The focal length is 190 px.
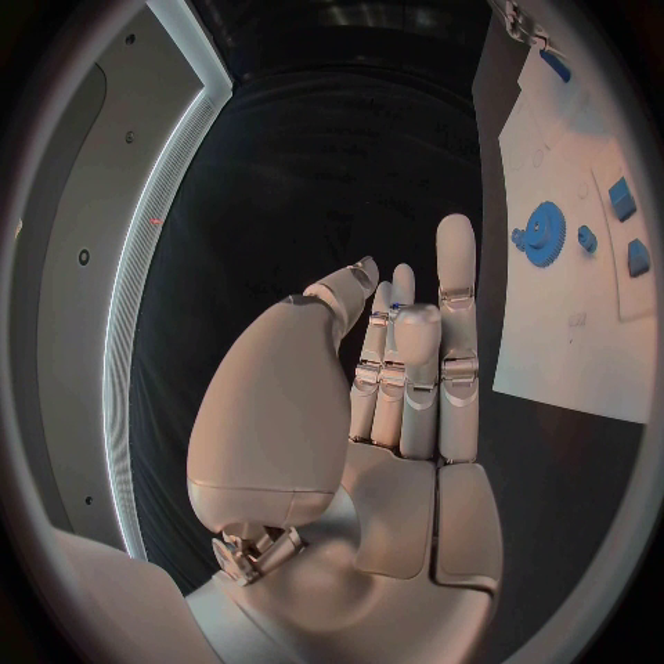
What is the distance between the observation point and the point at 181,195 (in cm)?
88.6

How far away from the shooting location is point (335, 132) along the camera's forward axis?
610 mm

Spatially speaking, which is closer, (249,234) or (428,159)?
(428,159)

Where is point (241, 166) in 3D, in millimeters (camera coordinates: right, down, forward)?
(-471, -672, 743)

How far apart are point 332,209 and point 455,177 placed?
1.462ft

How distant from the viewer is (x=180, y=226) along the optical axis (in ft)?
2.779

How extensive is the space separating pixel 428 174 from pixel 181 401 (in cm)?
131.0

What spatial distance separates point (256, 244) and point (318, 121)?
0.534 meters

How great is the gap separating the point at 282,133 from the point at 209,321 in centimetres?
78.1

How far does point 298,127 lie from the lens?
668 millimetres

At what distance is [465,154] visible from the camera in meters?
0.491

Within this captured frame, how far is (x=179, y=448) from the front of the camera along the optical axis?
745mm

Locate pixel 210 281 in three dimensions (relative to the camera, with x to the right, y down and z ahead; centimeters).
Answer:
(-55.6, -18.7, 73.1)

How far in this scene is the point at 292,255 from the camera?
0.625 meters

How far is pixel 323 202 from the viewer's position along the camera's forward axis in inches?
23.77

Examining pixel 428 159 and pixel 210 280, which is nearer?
pixel 428 159

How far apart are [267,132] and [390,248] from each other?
82.3cm

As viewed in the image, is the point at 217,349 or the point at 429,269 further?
the point at 217,349

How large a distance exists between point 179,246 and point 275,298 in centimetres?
78.4

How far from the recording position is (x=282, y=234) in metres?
0.642

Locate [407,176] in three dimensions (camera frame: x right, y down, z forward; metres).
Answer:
(0.238, -0.416, 0.518)
